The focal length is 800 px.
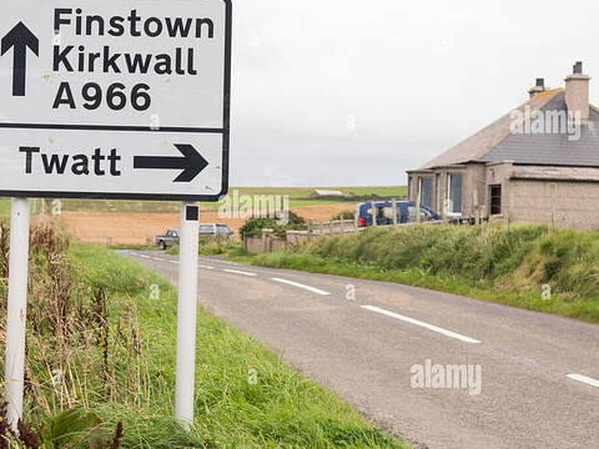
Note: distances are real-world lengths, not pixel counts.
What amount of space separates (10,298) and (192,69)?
5.12 ft

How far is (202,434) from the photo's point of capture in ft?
14.2

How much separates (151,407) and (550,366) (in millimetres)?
5207

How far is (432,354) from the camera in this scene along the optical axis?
9360 mm

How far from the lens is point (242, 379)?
655 centimetres

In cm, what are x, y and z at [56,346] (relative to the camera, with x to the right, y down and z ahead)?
(-183, 92, 592)

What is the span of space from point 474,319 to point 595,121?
1209 inches

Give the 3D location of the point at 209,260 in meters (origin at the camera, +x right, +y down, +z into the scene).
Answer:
(-4.35, 1.71, 38.17)

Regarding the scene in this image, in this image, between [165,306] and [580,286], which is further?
[580,286]

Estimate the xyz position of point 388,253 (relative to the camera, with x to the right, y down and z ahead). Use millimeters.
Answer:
(2660, 880, 24070)

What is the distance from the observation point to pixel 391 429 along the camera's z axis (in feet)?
20.0

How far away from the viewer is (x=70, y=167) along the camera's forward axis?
4.23m

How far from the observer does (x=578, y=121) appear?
3968 cm

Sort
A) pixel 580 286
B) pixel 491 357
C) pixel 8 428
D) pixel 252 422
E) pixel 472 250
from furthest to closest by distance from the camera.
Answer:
pixel 472 250
pixel 580 286
pixel 491 357
pixel 252 422
pixel 8 428

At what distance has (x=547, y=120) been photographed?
131 feet

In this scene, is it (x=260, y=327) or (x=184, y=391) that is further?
(x=260, y=327)

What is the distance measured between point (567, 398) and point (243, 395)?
3.08 m

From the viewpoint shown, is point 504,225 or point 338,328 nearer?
point 338,328

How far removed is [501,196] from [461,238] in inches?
664

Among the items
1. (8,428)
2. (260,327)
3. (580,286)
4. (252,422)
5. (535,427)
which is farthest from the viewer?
(580,286)

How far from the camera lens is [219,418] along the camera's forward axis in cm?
534

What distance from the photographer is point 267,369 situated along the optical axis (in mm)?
6967

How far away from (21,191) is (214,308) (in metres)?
9.35
